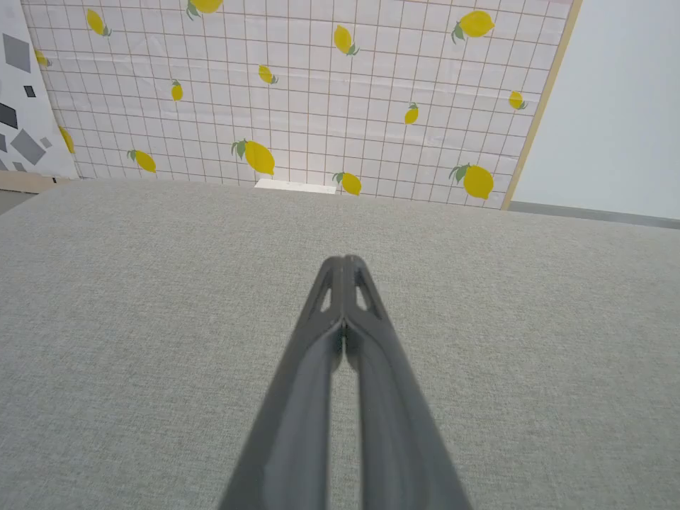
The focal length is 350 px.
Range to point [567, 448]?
18.7cm

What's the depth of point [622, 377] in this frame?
22.6cm

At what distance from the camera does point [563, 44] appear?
68.5cm

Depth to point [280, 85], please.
77.5cm

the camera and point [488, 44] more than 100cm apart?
no

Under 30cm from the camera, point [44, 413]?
yes

